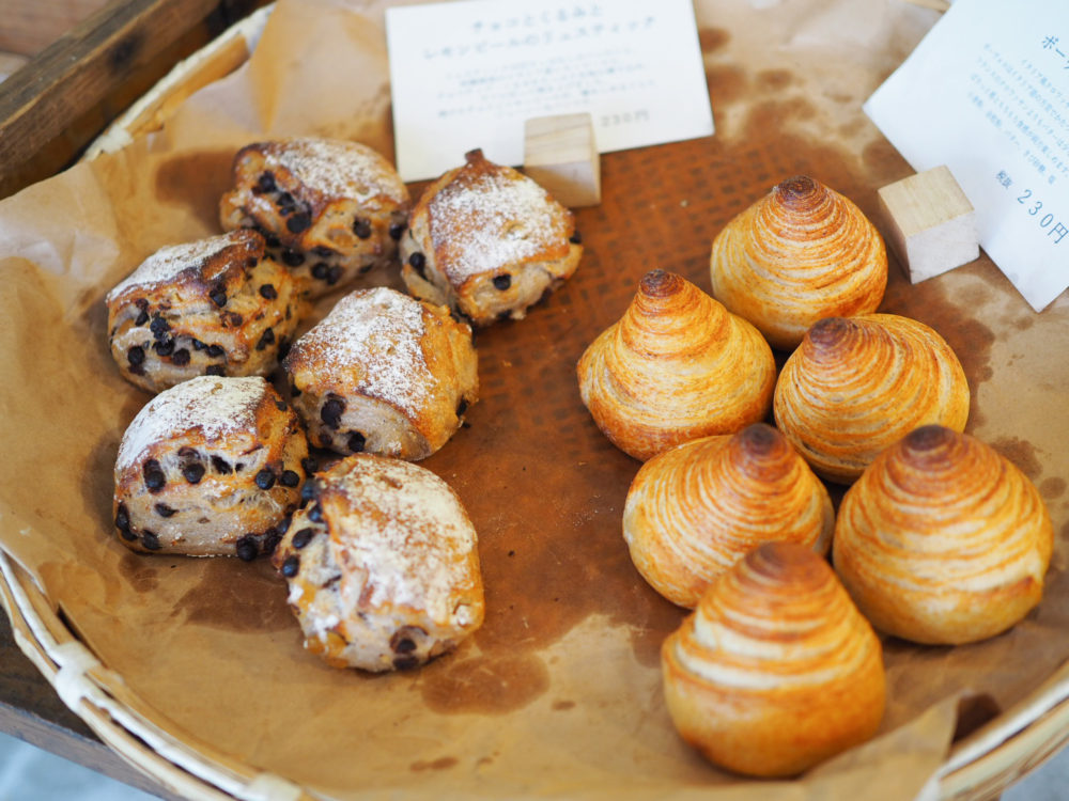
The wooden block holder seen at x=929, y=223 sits fifty-eight centimetres from the camera.
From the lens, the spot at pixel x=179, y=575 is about fifty-five centimetres away.
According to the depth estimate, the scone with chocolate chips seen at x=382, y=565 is forty-nine centimetres from the camera.
